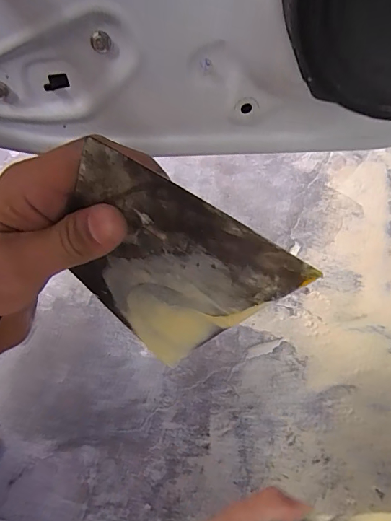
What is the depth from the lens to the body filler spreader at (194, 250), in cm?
20.0
